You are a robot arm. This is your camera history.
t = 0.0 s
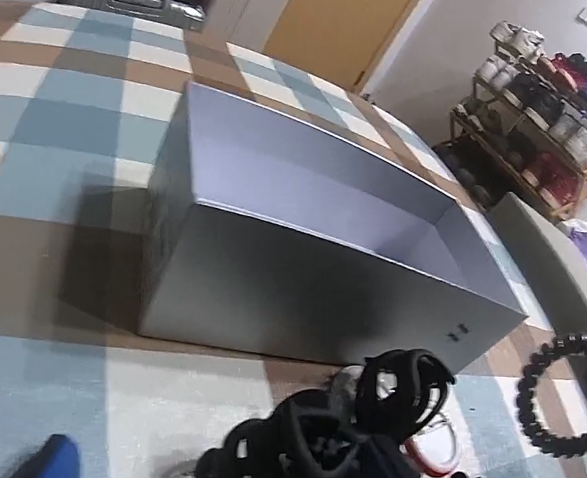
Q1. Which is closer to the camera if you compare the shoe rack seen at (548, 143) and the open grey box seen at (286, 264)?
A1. The open grey box

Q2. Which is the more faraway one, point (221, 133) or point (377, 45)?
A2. Point (377, 45)

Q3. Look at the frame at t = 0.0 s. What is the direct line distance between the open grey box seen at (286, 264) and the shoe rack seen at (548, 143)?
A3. 165.0 cm

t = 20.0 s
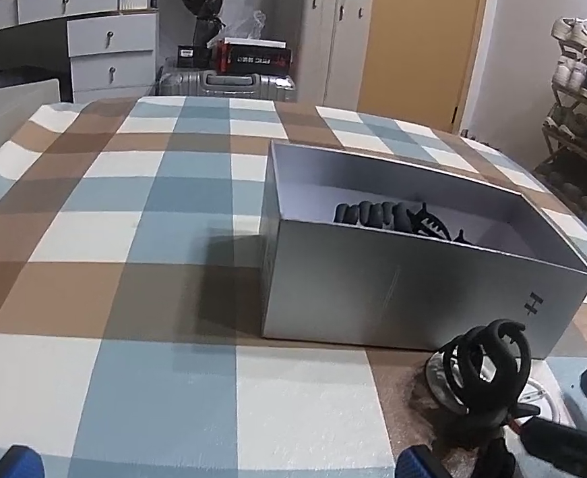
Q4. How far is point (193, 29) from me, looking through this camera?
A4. 177.0 cm

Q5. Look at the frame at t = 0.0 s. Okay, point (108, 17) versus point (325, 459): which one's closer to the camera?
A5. Point (325, 459)

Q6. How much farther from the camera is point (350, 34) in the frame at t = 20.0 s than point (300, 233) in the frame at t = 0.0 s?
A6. 141.9 cm

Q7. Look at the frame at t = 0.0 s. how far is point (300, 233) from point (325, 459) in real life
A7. 6.5 cm

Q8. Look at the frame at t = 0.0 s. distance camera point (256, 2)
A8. 143.8 cm

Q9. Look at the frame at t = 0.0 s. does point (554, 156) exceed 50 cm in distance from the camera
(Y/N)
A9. Y

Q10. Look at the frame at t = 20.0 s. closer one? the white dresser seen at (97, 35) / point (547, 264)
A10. Point (547, 264)

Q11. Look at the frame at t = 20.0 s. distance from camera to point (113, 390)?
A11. 15.1 cm

